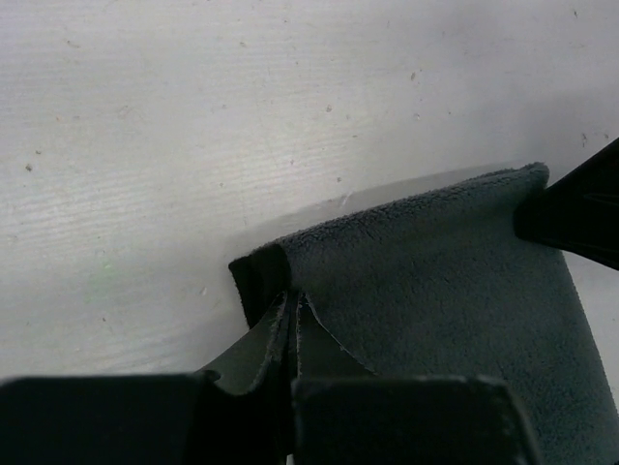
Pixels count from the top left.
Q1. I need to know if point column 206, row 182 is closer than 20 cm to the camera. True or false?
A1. True

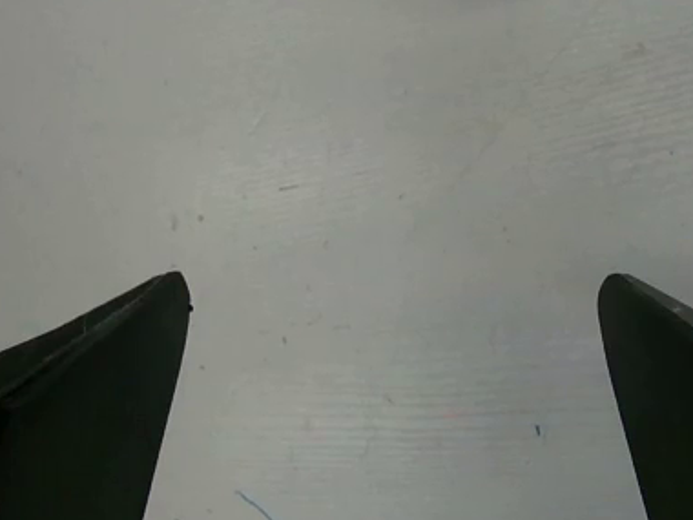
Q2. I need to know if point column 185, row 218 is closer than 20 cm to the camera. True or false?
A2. False

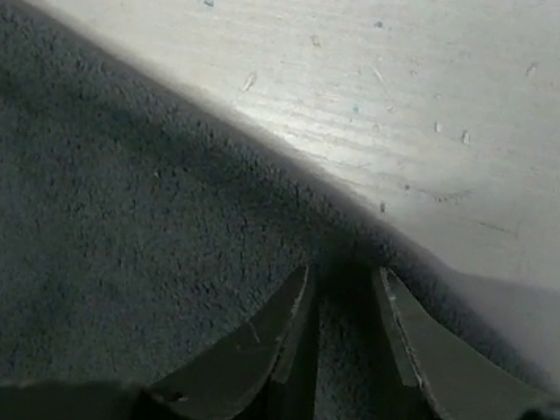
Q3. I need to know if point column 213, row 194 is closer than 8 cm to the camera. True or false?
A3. False

